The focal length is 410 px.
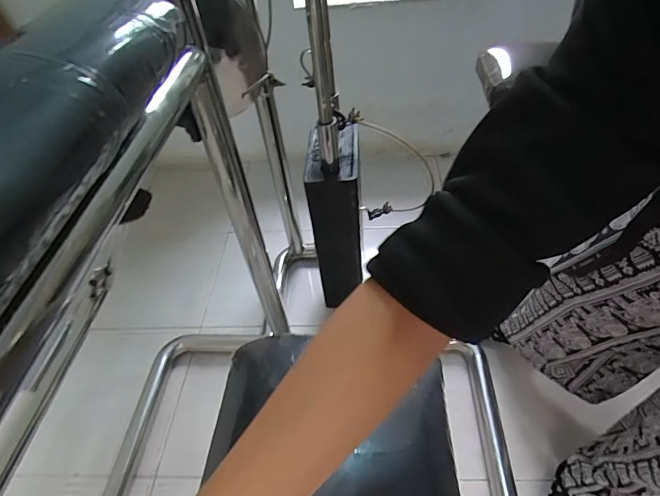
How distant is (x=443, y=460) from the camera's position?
466 mm

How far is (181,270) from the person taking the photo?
137.0cm

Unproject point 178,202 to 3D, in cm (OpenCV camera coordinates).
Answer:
(-49.4, -15.0, 135.6)

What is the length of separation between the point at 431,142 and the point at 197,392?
3.798 ft

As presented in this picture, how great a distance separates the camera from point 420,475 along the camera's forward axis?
0.461m

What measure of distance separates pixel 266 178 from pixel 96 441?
107.4 centimetres

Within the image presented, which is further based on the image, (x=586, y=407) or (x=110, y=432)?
(x=110, y=432)

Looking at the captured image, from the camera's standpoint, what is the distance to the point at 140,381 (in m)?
1.101

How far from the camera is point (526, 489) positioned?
850 mm

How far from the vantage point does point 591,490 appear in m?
0.736

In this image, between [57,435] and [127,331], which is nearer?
[57,435]

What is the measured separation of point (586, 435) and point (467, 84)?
112.0 cm

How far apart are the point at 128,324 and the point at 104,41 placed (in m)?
1.070

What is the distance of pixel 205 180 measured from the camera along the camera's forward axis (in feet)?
4.491

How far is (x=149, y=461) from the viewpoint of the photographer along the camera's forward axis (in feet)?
3.148

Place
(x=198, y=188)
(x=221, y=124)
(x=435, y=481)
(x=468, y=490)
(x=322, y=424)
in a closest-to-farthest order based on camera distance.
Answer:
(x=322, y=424) → (x=435, y=481) → (x=221, y=124) → (x=468, y=490) → (x=198, y=188)

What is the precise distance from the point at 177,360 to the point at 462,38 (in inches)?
50.57

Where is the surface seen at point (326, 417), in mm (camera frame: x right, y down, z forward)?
(-2, 90, 219)

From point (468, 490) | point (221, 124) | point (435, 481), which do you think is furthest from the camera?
point (468, 490)

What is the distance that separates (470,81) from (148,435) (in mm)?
1434

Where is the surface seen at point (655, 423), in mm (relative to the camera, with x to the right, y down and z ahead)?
(490, 263, 603)

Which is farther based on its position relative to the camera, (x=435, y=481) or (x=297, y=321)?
(x=297, y=321)

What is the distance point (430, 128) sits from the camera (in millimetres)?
1497
